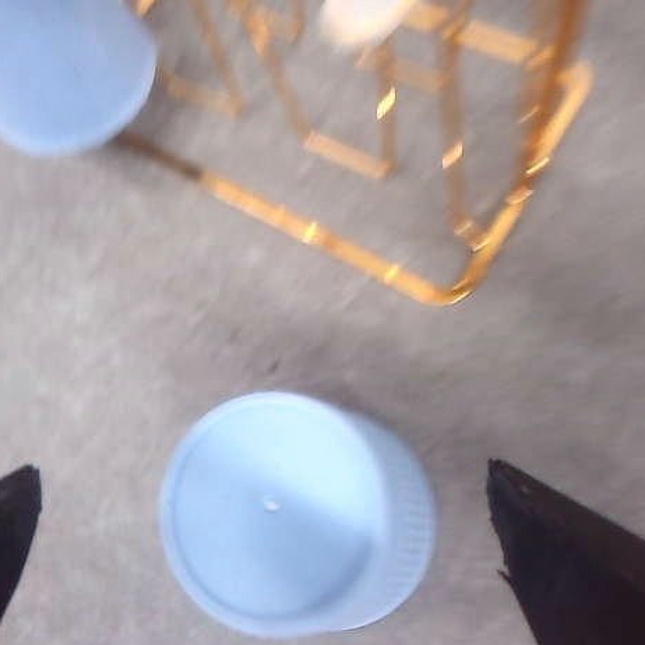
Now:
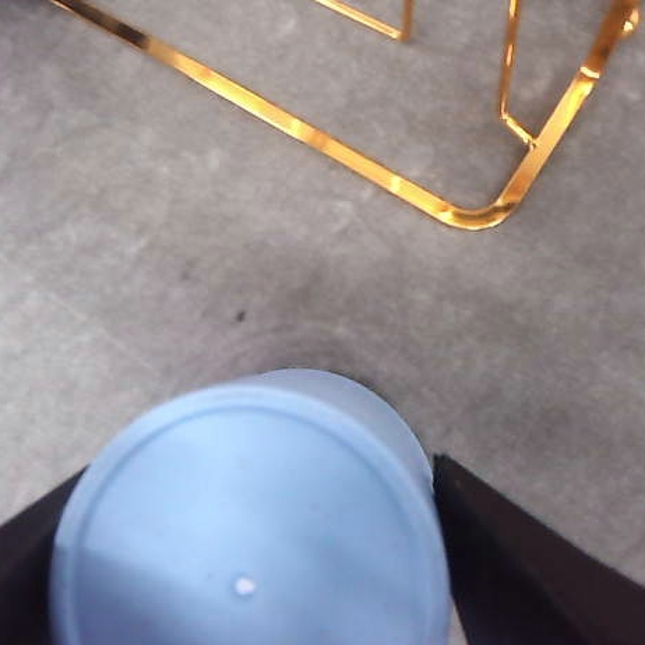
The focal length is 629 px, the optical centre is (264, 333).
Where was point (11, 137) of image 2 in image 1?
[104, 242]
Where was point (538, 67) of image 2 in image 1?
[484, 192]
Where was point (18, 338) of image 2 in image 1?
[104, 388]
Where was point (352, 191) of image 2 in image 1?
[353, 279]
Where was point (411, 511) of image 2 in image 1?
moved
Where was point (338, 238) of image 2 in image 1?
[346, 310]
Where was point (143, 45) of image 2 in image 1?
[201, 178]
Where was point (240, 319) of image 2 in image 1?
[274, 369]
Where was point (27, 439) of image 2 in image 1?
[108, 464]
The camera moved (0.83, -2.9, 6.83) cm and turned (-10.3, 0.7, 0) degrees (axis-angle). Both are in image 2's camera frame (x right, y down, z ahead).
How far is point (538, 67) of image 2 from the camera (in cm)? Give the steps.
Same point in image 1: (484, 192)
Lens distortion: small
Without the rotation = (484, 192) rotated by (10.3, -0.7, 0) degrees = (488, 68)
Shift in x = 488 - 538 = -50 px
Pixels from centre = 488 - 264 = 224 px
Depth = (focal length * move right - pixels from centre * move ahead) / shift = (629 * 0.83 - 224 * 6.83) / (-50) = (522.07 - 1529.92) / (-50) = -1007.85 / (-50) = 20.2 cm
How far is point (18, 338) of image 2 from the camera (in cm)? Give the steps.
Same point in image 1: (104, 388)
Lens distortion: small
Without the rotation = (104, 388) rotated by (10.3, -0.7, 0) degrees = (96, 275)
Shift in x = 96 - 18 = 78 px
Pixels from centre = 96 - 264 = -168 px
Depth = (focal length * move right - pixels from centre * move ahead) / shift = (629 * 0.83 - (-168) * 6.83) / 78 = (522.07 - (-1147.44)) / 78 = 1669.51 / 78 = 21.4 cm
